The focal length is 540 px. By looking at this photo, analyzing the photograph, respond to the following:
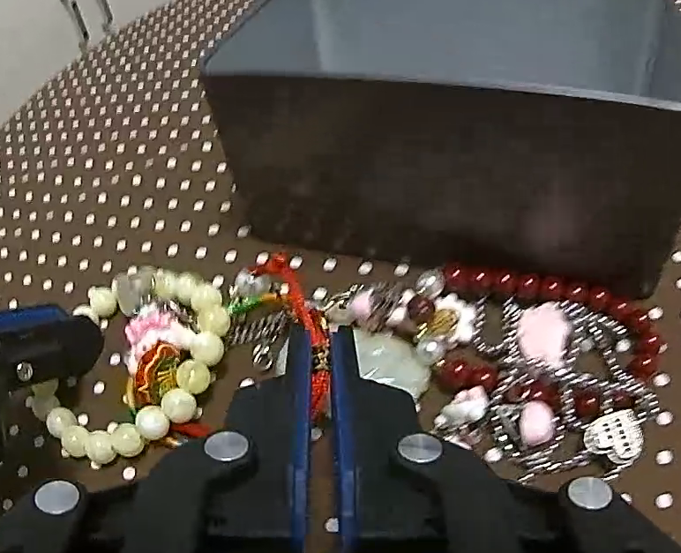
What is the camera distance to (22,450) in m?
0.145

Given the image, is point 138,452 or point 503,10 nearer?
point 138,452

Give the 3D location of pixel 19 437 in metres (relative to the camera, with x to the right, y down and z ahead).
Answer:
(-0.100, 0.054, 0.147)

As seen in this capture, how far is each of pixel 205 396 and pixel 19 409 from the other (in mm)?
66

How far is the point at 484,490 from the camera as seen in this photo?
0.071m

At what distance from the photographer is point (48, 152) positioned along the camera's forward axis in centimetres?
25.2

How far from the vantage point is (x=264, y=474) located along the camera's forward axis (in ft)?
0.257

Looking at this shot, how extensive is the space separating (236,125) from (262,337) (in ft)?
0.209

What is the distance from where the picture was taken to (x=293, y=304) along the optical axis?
162mm

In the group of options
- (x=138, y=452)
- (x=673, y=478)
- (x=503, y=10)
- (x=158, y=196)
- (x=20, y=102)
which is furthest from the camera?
(x=20, y=102)

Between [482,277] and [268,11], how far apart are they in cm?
11.5

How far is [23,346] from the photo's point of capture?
0.429 ft

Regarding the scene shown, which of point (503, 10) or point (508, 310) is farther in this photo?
point (503, 10)

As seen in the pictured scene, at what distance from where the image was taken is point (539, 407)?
5.05 inches

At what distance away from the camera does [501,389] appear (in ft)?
0.443

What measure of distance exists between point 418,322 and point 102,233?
0.132m

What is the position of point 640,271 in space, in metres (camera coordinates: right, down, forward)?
(0.090, 0.001, 0.146)

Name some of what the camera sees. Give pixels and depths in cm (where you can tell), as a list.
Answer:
- pale jade pendant (394, 364): 14.6 cm
- dark red bead bracelet (576, 292)
- red cord (319, 337)
